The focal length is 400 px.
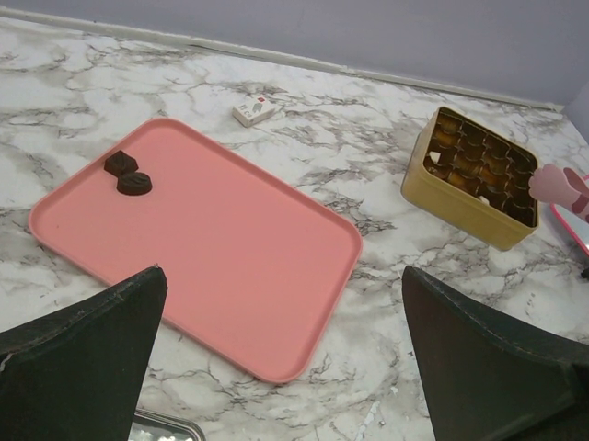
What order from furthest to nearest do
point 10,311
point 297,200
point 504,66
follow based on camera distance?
1. point 504,66
2. point 297,200
3. point 10,311

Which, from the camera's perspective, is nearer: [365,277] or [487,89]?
[365,277]

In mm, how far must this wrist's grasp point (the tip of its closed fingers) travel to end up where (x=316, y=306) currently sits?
286

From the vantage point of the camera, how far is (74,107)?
49.0 cm

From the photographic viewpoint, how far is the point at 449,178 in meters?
0.565

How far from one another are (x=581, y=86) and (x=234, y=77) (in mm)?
784

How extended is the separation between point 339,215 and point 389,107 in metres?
0.297

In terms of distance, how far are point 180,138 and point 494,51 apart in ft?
2.082

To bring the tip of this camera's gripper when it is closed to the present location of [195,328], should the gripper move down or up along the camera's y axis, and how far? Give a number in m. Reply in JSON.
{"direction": "down", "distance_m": 0.081}

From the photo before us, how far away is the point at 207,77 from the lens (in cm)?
59.7

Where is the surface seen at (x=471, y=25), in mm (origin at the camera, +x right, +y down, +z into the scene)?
(320, -353, 712)

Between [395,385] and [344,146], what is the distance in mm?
340

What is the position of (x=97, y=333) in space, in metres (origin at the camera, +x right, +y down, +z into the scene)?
(-0.049, 0.028, 0.098)

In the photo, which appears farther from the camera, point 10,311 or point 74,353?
point 10,311

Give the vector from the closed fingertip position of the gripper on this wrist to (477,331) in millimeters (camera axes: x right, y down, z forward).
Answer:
(45, 4, -63)

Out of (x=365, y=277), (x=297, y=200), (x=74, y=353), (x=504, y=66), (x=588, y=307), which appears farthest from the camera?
(x=504, y=66)

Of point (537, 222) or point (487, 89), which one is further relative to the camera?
point (487, 89)

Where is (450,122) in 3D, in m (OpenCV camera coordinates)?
(0.251, -0.158, 0.636)

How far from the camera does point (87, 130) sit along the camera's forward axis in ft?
1.560

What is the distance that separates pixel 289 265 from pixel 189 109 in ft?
0.866

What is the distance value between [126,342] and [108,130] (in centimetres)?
43.6

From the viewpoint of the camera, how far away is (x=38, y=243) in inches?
15.06

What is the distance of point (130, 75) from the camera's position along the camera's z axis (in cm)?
55.1

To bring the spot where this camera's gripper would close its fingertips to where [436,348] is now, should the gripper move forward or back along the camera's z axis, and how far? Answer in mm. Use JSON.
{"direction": "back", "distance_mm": 37}

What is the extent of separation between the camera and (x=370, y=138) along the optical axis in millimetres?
624

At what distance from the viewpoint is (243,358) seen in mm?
371

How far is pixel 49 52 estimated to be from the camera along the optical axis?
1.747 feet
